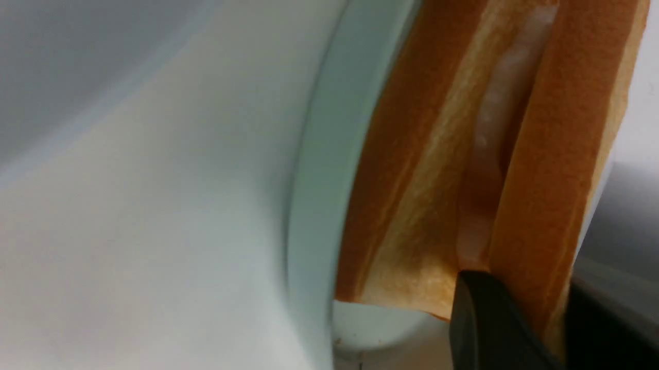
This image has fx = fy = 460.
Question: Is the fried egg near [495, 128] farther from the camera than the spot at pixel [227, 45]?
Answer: yes

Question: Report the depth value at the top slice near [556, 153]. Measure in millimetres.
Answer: about 101 mm

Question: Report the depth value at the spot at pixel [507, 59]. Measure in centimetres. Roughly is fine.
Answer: about 12 cm

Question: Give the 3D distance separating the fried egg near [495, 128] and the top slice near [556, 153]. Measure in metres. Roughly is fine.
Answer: about 0.03 m

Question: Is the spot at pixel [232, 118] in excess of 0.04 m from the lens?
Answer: yes

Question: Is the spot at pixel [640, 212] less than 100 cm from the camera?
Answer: yes

